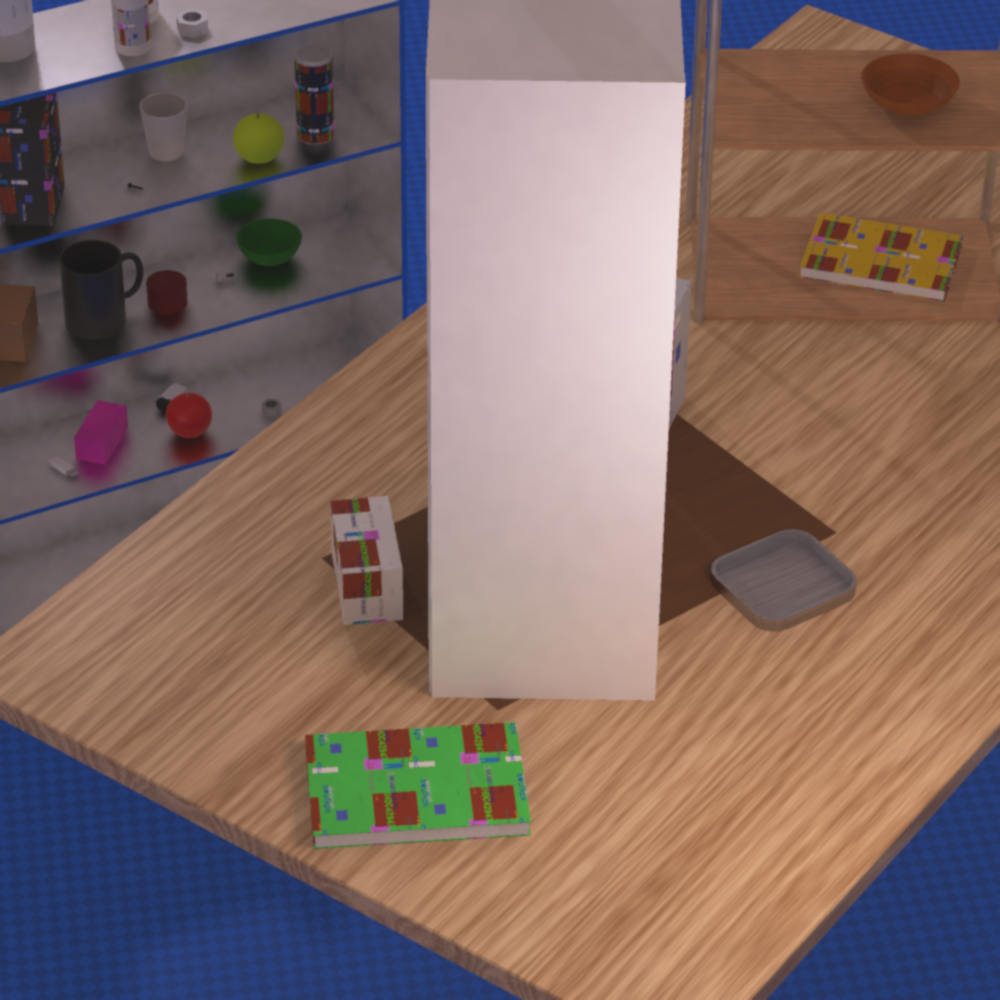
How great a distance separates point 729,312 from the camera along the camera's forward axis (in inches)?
164.21

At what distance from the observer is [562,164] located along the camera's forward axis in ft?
10.594

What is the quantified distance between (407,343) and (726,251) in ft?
1.400

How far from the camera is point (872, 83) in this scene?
4.089 m

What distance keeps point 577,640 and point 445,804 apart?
23.1 cm

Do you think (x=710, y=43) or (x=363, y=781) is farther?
(x=710, y=43)

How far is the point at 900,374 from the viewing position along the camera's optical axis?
409.0cm

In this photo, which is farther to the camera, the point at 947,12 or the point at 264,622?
the point at 947,12

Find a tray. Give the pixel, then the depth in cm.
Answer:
(783, 580), 379.3 cm

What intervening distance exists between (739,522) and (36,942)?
127.0 cm

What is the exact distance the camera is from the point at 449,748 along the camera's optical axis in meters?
3.558

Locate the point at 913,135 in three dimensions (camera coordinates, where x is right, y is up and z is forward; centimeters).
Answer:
(47.6, 42.0, 403.3)

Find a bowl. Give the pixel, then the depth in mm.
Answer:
[910, 83], 4108 mm

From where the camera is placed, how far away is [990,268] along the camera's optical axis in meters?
4.247

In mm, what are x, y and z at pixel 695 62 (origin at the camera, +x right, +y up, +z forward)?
(233, 522, 4182)

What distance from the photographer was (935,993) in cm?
455.1

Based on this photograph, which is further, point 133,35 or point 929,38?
point 929,38

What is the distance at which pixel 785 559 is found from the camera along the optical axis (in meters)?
3.820

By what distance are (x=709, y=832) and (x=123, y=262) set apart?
1.802 metres
